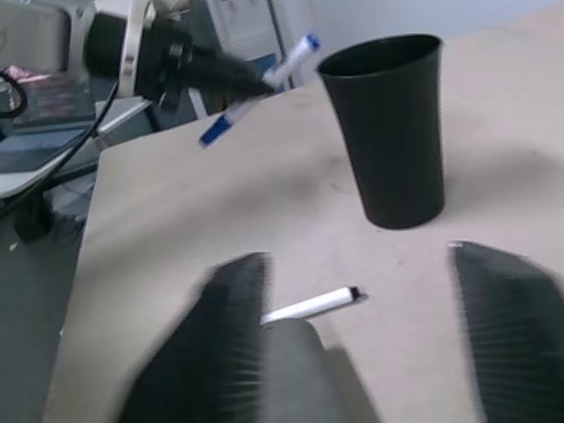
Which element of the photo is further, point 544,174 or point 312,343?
point 544,174

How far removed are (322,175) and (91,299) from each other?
0.730ft

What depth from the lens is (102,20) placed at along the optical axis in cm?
39.9

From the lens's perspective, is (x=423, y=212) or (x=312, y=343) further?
(x=423, y=212)

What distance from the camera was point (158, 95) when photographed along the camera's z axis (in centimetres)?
41.9

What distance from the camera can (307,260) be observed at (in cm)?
37.5

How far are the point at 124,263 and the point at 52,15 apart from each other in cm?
19.4

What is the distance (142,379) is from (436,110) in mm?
323

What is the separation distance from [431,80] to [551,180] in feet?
0.410

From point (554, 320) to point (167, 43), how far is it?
0.382 meters

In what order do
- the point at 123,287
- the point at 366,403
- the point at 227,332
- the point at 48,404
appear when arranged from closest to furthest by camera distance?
the point at 227,332
the point at 366,403
the point at 48,404
the point at 123,287

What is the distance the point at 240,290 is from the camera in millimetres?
83

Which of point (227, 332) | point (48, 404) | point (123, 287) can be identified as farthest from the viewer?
point (123, 287)

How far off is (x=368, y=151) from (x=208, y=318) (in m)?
0.295

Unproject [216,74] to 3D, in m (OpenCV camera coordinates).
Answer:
(-0.050, -0.106, 0.416)

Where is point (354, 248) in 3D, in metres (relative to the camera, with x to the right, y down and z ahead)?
(0.052, 0.027, 0.373)

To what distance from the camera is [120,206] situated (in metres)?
0.565

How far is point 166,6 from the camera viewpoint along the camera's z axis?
402mm

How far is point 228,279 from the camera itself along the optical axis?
0.276 ft

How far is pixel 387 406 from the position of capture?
9.60 inches

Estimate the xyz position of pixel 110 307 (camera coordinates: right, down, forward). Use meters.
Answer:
(-0.128, 0.072, 0.397)

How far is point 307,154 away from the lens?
1.776ft

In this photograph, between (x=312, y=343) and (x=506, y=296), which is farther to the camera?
(x=312, y=343)
